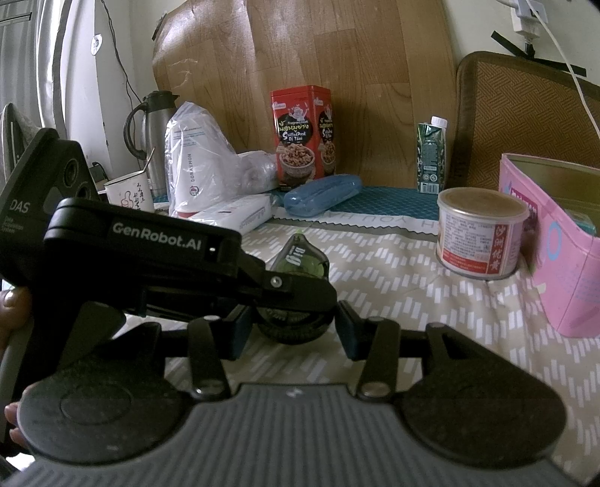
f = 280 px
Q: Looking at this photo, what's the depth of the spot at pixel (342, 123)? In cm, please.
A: I'd estimate 47.9 cm.
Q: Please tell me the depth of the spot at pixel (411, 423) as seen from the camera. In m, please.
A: Roughly 0.042 m from the viewpoint.
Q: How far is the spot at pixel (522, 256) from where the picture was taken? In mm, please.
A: Its depth is about 185 mm.
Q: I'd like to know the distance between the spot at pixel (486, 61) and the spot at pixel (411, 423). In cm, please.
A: Looks like 50.5 cm.
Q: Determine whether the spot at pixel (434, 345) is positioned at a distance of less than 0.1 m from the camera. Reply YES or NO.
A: YES
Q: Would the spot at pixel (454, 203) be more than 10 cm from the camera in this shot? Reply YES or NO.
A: YES
